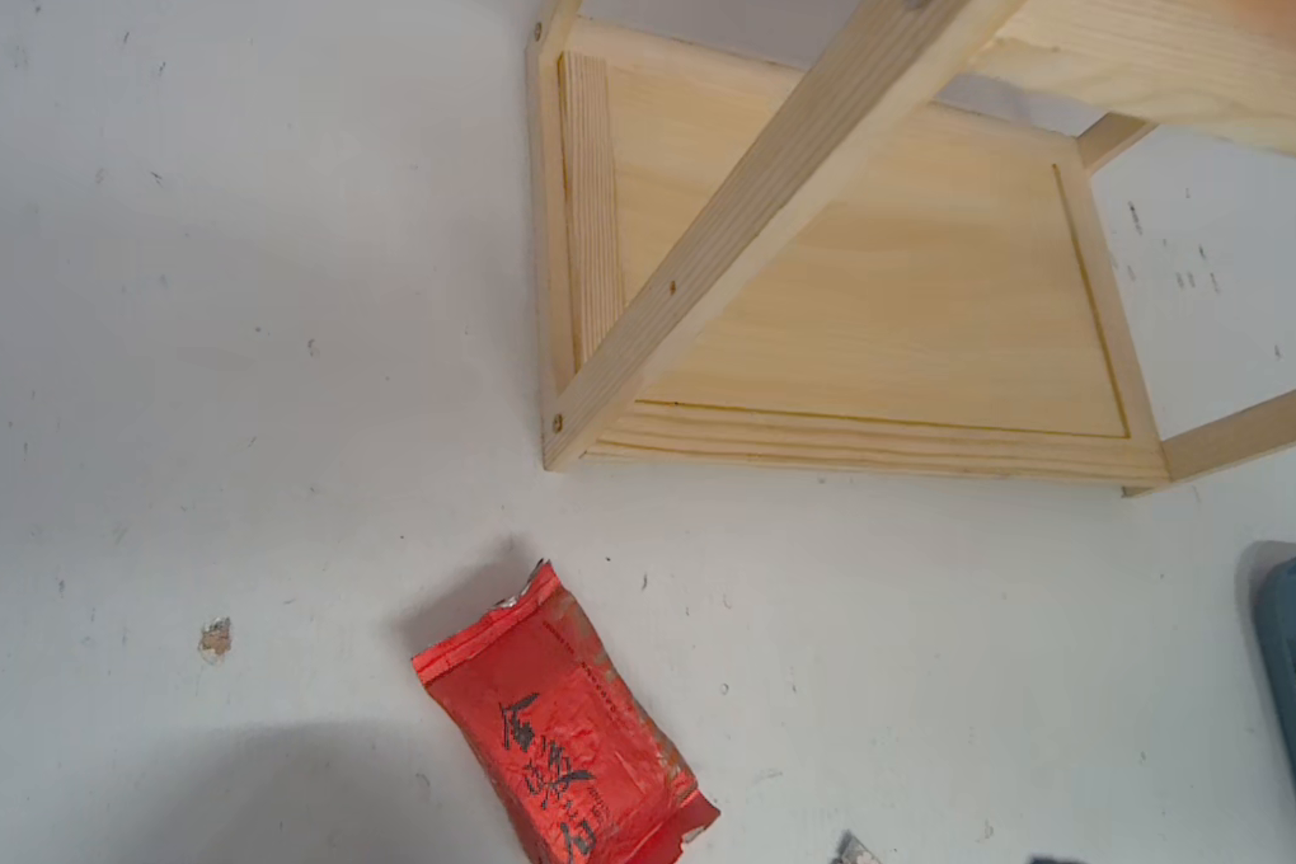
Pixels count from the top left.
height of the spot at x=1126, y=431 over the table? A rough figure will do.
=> The spot at x=1126, y=431 is 2 centimetres above the table.
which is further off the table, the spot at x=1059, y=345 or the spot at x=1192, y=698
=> Of the spot at x=1059, y=345 and the spot at x=1192, y=698, the spot at x=1059, y=345 is higher.
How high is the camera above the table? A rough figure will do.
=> The lens's height over the table is 29 centimetres.
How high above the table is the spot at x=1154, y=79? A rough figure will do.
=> Relative to the table, the height of the spot at x=1154, y=79 is 21 centimetres.
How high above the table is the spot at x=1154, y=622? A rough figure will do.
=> Relative to the table, the height of the spot at x=1154, y=622 is 0 centimetres.
